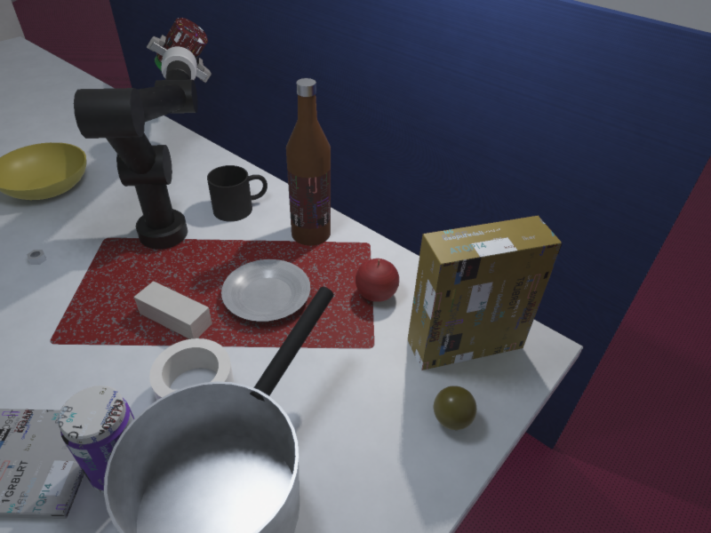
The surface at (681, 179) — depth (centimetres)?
95.7 centimetres.
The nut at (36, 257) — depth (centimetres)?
95.2 centimetres.
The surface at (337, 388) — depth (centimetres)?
78.3 centimetres.
